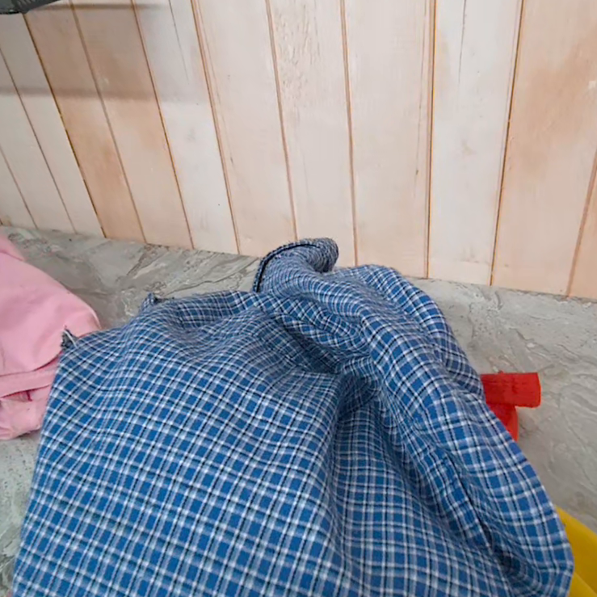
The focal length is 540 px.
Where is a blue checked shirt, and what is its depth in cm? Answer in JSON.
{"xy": [301, 502], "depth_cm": 17.8}
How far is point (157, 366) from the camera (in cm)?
21.8
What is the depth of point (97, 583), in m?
0.17
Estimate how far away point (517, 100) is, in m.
0.43
